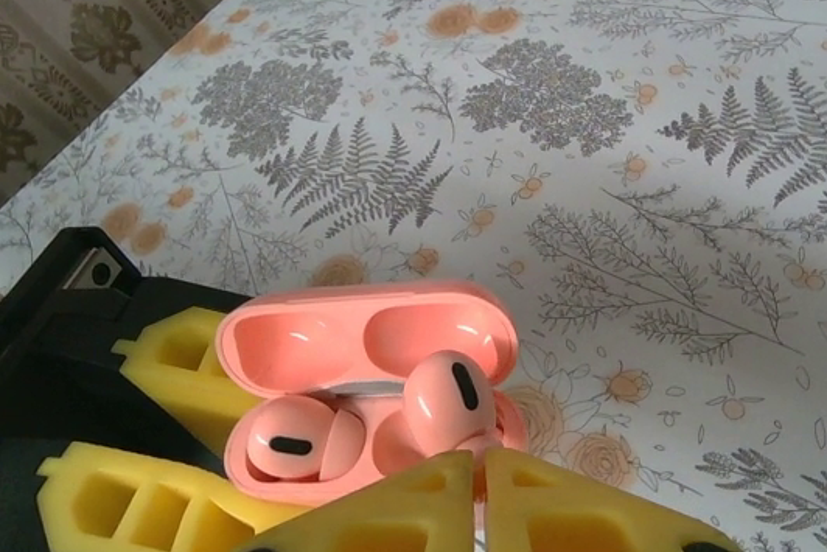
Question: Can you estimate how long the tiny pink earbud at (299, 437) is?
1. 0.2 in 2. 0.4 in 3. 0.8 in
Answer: 3

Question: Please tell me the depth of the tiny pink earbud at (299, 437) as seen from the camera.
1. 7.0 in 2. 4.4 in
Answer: 2

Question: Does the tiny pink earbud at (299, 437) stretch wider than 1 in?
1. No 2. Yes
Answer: 1

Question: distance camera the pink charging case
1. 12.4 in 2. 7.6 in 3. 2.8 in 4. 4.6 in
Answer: 4

